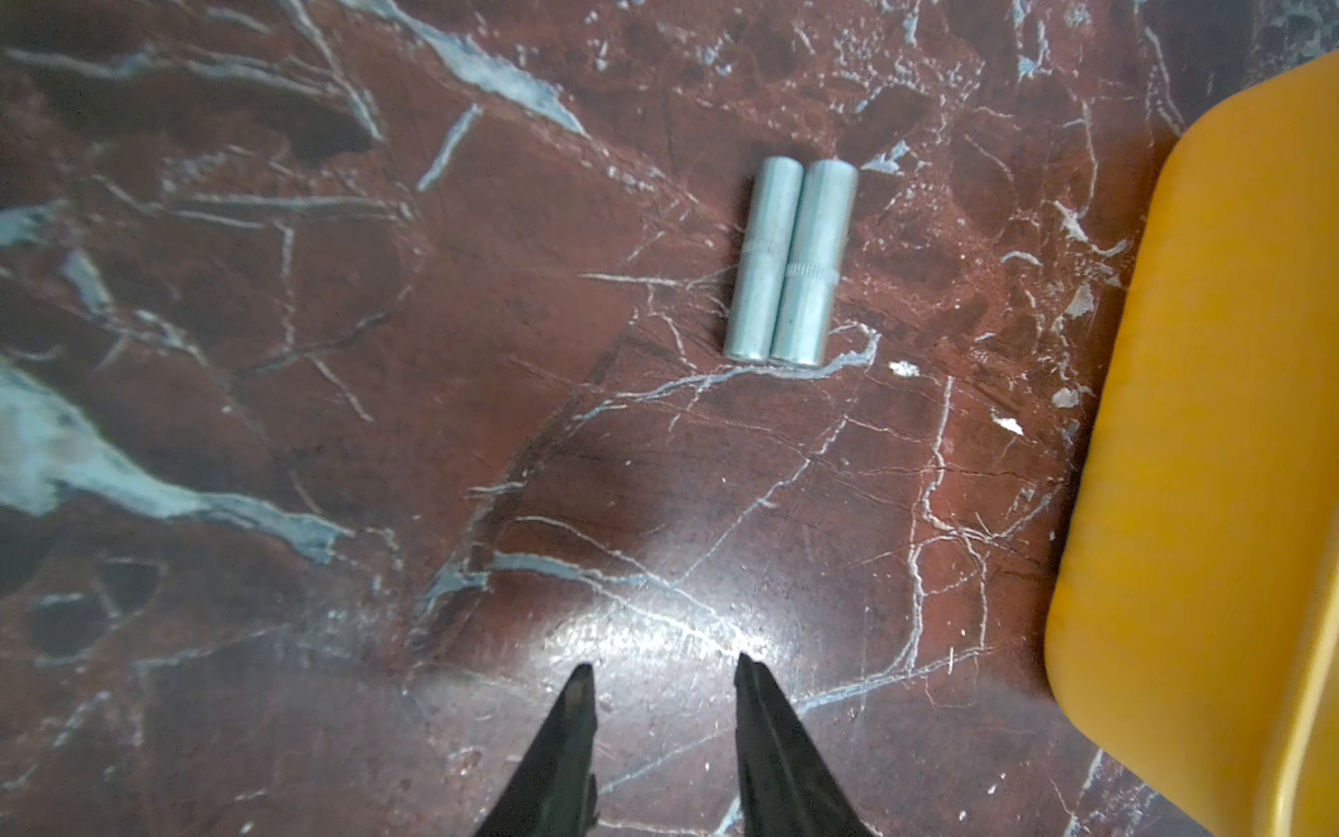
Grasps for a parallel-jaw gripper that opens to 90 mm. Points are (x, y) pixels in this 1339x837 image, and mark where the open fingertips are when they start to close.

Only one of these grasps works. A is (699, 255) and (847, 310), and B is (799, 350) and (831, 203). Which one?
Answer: A

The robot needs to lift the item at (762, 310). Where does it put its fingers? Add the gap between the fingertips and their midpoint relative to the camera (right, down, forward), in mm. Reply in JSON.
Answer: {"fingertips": [[762, 430], [799, 98]], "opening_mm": 82, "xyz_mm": [30, -37, 126]}

